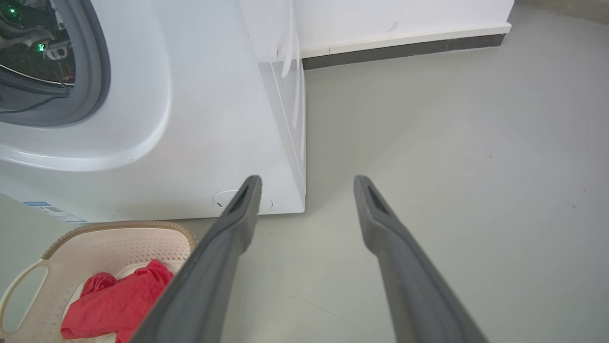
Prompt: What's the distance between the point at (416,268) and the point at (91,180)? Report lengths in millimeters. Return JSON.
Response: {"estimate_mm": 522}

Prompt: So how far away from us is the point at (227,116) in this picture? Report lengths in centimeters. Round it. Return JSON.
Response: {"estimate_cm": 28}

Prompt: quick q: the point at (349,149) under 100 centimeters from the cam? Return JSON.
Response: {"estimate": true}

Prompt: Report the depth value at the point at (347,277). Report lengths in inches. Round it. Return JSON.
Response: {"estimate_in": 17}

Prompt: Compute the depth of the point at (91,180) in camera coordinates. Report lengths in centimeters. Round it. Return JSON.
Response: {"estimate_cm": 40}

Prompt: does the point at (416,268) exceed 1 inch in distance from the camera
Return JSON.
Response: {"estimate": true}

